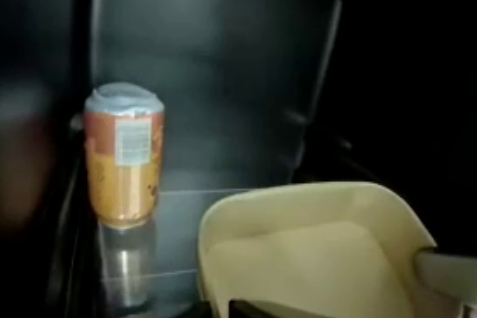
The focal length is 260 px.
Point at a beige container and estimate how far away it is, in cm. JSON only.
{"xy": [332, 248], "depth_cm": 16.4}
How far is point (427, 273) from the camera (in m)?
0.14
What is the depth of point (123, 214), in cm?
22.2
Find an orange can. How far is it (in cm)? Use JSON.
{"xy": [123, 112], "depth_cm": 18.4}
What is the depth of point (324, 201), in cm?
16.3
